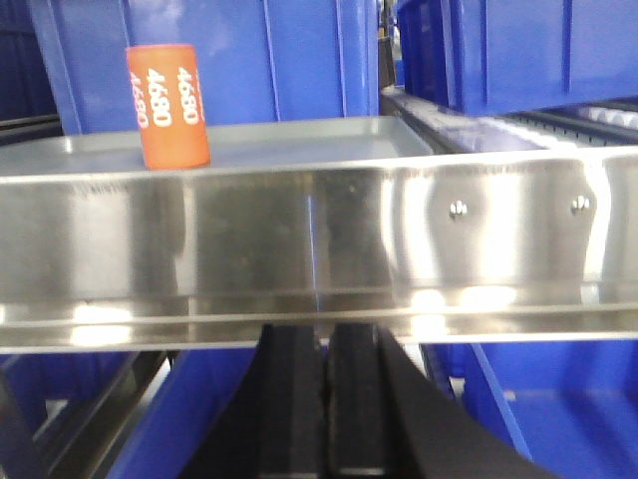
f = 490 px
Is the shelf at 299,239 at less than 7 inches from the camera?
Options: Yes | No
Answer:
No
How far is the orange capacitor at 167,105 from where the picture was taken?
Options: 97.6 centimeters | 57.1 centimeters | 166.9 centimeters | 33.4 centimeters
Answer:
33.4 centimeters
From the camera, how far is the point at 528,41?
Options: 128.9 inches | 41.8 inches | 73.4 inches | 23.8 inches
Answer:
23.8 inches
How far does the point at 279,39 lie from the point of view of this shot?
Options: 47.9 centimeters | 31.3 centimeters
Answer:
47.9 centimeters
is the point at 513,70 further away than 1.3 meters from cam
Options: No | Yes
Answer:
No
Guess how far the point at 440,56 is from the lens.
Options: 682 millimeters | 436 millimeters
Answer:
682 millimeters
